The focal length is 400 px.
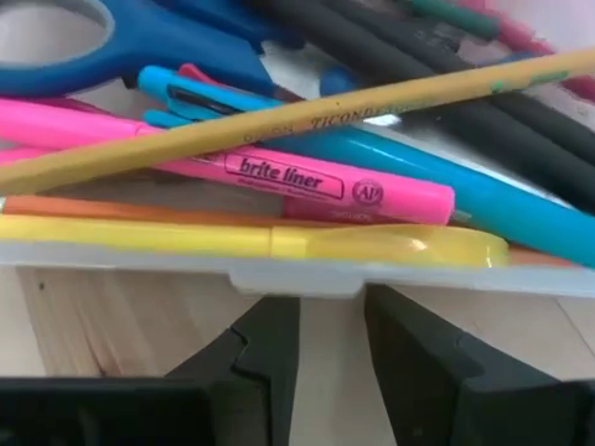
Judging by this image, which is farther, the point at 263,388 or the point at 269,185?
the point at 269,185

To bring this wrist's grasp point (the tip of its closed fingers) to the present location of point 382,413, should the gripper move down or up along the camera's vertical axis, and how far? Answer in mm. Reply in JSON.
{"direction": "down", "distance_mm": 29}

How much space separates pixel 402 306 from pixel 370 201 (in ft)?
0.090

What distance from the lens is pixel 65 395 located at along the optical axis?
1.38 inches

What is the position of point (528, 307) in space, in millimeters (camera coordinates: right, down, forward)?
(65, 24, 112)

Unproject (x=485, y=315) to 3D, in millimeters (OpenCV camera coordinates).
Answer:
(52, 26, 112)

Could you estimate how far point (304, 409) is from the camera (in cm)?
10.1

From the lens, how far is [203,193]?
11.9 centimetres

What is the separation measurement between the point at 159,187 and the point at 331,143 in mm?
53

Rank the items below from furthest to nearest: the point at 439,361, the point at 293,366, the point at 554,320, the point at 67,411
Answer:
the point at 554,320 > the point at 293,366 > the point at 439,361 > the point at 67,411

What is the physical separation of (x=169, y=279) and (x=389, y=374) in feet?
0.223

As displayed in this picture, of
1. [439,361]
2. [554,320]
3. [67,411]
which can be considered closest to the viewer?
[67,411]

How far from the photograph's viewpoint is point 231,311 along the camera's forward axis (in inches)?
4.57

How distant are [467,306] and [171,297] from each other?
85 millimetres

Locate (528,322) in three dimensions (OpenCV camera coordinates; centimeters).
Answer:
(6.4, 2.8, 11.1)

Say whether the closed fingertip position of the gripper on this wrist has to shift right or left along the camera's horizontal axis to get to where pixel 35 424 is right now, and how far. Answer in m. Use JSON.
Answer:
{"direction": "left", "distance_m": 0.034}

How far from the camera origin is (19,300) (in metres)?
0.116

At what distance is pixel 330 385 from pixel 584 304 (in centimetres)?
7.6

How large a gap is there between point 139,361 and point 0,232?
5.0cm

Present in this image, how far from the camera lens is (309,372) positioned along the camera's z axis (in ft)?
0.350

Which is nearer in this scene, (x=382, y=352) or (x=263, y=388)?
(x=263, y=388)

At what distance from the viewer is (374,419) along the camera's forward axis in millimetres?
101

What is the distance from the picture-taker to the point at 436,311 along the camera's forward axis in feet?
0.372

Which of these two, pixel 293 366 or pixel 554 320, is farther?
pixel 554 320

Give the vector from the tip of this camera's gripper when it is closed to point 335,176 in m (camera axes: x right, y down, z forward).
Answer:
(-0.001, -0.031, -0.008)

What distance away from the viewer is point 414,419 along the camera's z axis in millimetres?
74

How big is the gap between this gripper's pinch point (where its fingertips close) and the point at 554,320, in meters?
0.062
